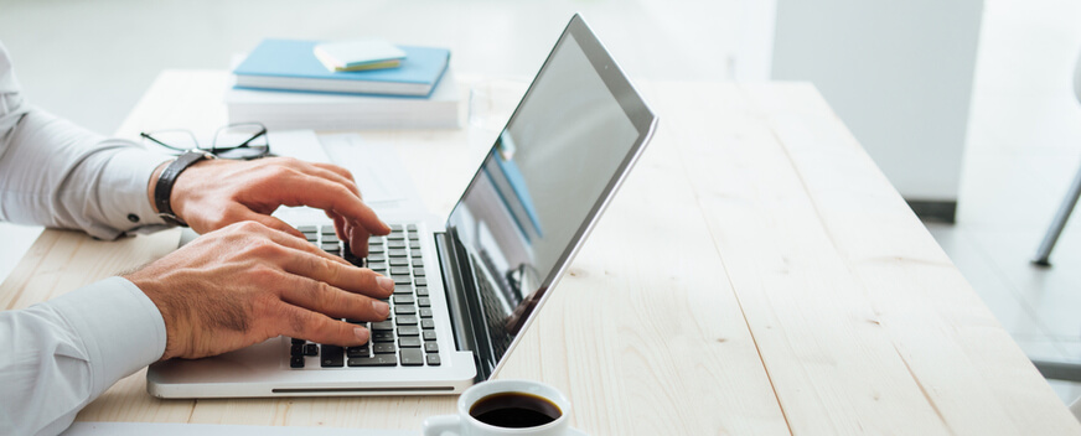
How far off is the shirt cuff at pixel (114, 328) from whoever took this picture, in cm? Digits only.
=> 104.8
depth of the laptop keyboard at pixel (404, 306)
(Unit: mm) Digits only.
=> 1166
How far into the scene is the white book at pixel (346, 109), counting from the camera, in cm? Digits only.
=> 160.5
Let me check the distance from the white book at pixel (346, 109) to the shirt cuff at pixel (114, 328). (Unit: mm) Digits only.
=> 604
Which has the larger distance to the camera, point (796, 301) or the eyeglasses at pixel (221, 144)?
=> eyeglasses at pixel (221, 144)
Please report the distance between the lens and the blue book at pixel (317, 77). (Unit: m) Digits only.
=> 1.614
